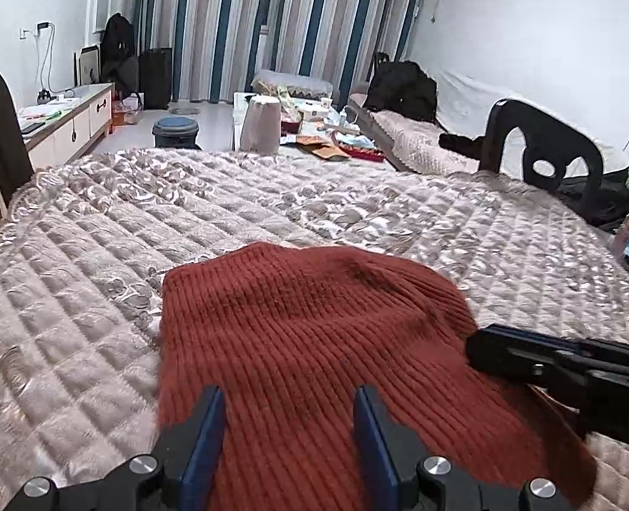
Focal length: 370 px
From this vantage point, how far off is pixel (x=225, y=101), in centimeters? 371.0 centimeters
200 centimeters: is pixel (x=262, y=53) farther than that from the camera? yes
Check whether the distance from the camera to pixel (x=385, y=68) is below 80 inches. no
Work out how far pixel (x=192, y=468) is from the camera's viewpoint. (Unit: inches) 2.9 inches
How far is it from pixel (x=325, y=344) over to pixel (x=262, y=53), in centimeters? 409.6 centimeters
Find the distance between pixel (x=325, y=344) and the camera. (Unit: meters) 0.152 meters
